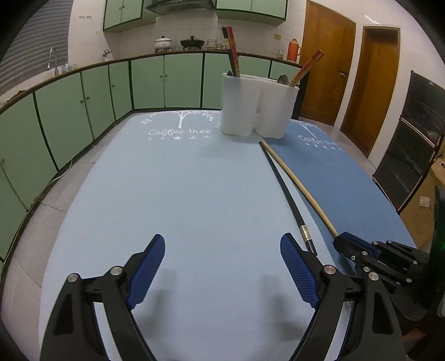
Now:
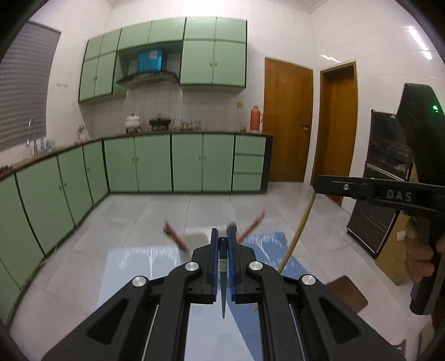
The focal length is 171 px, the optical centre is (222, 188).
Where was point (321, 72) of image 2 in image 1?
[364, 27]
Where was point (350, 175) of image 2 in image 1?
[381, 129]
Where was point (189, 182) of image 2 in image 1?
[219, 100]
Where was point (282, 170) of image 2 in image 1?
[314, 108]
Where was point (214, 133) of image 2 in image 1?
[250, 55]
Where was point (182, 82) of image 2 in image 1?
[218, 7]
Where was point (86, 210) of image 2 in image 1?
[107, 125]
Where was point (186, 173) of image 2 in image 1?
[217, 91]
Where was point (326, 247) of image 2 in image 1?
hidden
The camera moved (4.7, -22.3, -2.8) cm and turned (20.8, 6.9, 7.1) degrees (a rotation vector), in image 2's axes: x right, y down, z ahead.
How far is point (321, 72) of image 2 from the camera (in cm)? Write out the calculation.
In image 1: (364, 27)
Lens distortion: too large to triangulate
Depth ≈ 194.5 cm
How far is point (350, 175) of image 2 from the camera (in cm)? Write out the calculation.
In image 1: (381, 129)
Lens distortion: too large to triangulate
Depth ≈ 175.5 cm
